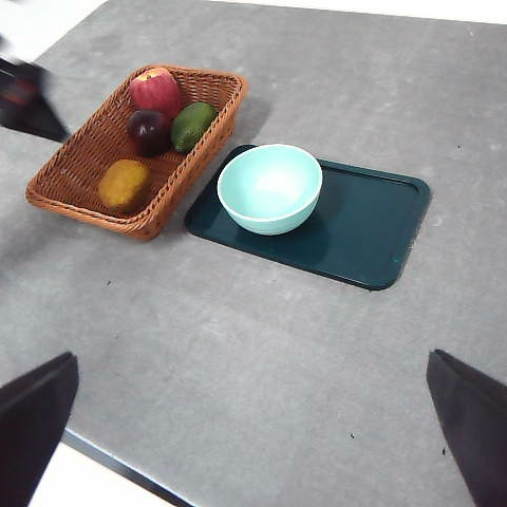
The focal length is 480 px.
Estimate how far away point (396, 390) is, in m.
0.432
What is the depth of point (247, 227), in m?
0.527
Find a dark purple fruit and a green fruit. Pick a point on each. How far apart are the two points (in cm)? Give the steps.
Dark purple fruit: at (150, 129), depth ≈ 63.1 cm
Green fruit: at (193, 127), depth ≈ 62.5 cm
Difference in the image plane ≈ 5.8 cm
Depth difference = 63.1 − 62.5 = 0.6 cm
Straight-line distance = √(difference in the image plane² + depth difference²) = √(5.8² + 0.6²) = 5.8 cm
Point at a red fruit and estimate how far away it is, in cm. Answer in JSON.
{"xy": [154, 91], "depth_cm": 66.1}
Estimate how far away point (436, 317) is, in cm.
46.8
